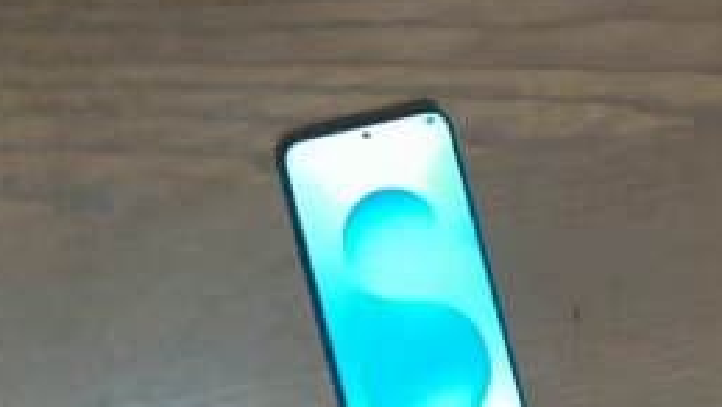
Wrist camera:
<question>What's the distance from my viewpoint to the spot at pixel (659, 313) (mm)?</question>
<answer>416 mm</answer>
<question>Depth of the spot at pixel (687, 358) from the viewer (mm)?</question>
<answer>418 mm</answer>
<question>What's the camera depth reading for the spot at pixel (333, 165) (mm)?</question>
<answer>368 mm</answer>
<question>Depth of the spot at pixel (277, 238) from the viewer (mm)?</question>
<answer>366 mm</answer>
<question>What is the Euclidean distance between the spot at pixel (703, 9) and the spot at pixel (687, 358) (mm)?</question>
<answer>165 mm</answer>
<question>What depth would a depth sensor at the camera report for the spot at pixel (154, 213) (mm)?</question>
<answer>352 mm</answer>
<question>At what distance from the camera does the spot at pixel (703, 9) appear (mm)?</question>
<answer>443 mm</answer>
